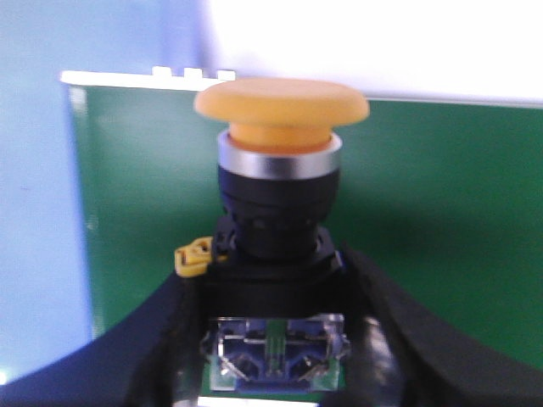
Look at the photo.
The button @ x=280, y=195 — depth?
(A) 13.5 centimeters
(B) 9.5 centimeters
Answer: B
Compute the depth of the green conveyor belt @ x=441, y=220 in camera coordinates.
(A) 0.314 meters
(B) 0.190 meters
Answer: B
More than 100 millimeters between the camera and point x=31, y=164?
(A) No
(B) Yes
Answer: B
